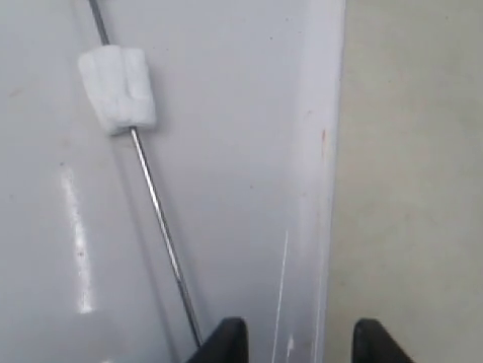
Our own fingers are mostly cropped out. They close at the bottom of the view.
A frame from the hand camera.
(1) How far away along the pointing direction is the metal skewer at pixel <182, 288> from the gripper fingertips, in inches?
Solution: 2.3 inches
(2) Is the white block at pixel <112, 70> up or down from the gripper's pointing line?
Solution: up
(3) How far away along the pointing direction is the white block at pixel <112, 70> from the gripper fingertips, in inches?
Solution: 3.0 inches
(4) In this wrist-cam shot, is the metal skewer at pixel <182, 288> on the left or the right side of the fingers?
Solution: left
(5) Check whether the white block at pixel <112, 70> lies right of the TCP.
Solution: no
